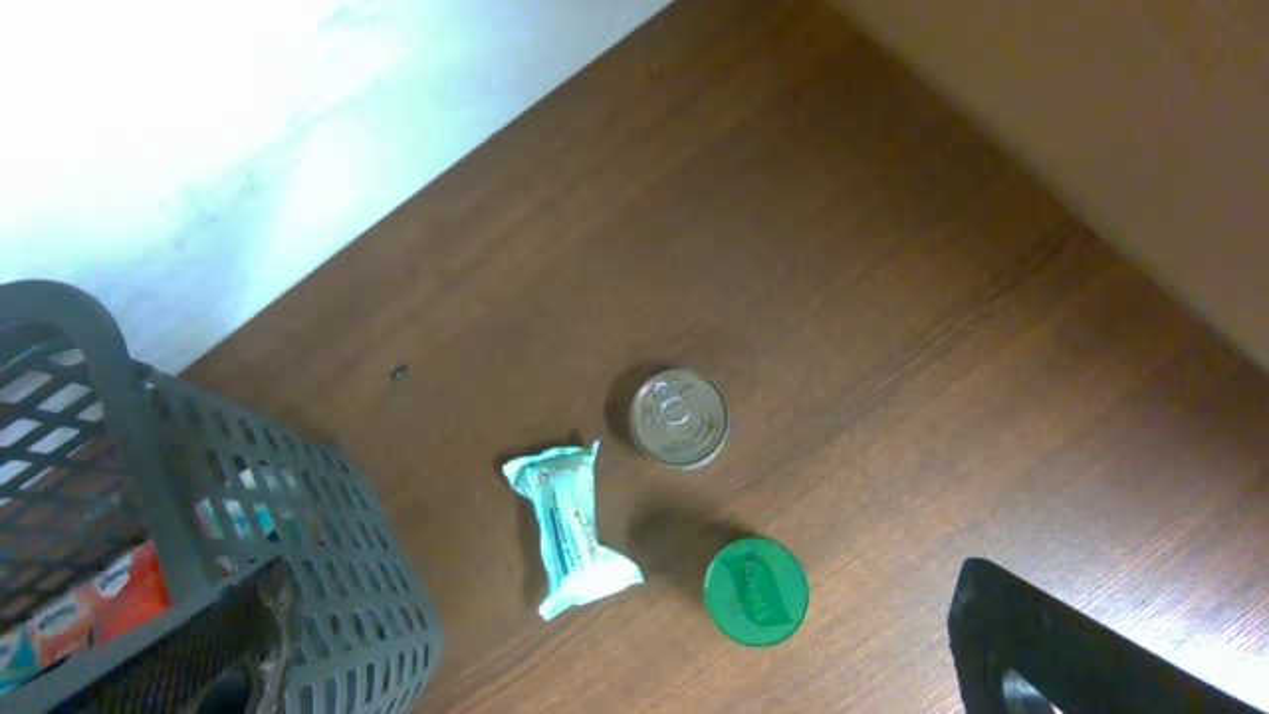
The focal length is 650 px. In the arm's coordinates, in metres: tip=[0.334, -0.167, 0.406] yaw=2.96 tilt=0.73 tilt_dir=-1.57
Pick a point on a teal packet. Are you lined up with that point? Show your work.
Teal packet: at (591, 572)
Going straight down, the gripper lands at: (716, 555)
Gap right in the picture ≈ -0.089 m
Gap up in the picture ≈ -0.012 m
Picture right, in the arm's axes = (cos(yaw), sin(yaw)) = (cos(2.96), sin(2.96)) = (-0.984, 0.181)
Picture up, in the arm's axes = (-sin(yaw), cos(yaw)) = (-0.181, -0.984)
Move = gap right × picture right + gap up × picture up = -0.089 × (-0.984, 0.181) + (-0.012) × (-0.181, -0.984) = (0.090, -0.004) m
Target = tip + move = (0.334, -0.167) + (0.090, -0.004) = (0.424, -0.171) m
Length of the move = √(0.090² + (-0.004)²) = 0.090 m
Lined up (within 0.02 m)? 0.090 ≥ 0.02, so no
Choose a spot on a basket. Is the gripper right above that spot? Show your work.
Basket: at (139, 463)
Going straight down, the gripper lands at: (716, 555)
Gap right in the picture ≈ -0.242 m
Gap up in the picture ≈ 0.039 m
Picture right, in the arm's axes = (cos(yaw), sin(yaw)) = (cos(2.96), sin(2.96)) = (-0.984, 0.181)
Picture up, in the arm's axes = (-sin(yaw), cos(yaw)) = (-0.181, -0.984)
Move = gap right × picture right + gap up × picture up = -0.242 × (-0.984, 0.181) + 0.039 × (-0.181, -0.984) = (0.231, -0.082) m
Target = tip + move = (0.334, -0.167) + (0.231, -0.082) = (0.565, -0.249) m
Length of the move = √(0.231² + (-0.082)²) = 0.245 m
Lined up (within 0.02 m)? 0.245 ≥ 0.02, so no
